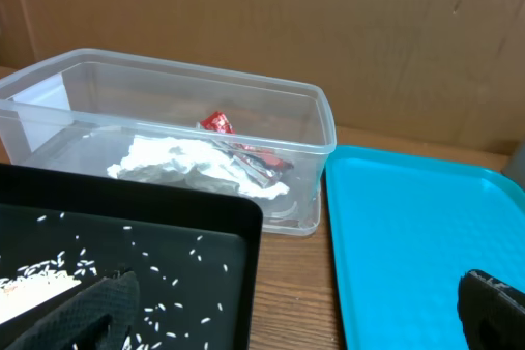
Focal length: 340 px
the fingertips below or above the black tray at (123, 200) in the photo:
below
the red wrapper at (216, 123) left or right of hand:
left
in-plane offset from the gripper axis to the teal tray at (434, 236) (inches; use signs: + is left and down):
[-6.2, 6.9]
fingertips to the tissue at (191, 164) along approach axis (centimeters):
21.2
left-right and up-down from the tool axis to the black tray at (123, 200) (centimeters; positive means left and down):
[16.6, 9.7]
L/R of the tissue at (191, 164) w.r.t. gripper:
left
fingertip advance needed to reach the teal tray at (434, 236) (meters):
0.245
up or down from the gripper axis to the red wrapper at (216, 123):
down
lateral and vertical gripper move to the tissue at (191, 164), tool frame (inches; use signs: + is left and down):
[4.0, 2.6]
